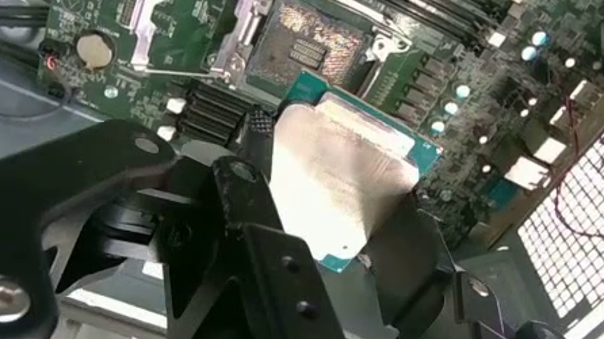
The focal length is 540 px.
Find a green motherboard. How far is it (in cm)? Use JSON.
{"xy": [454, 4], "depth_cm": 29.3}
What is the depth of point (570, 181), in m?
0.308
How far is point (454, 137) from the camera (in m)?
0.342
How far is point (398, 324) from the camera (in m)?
0.127
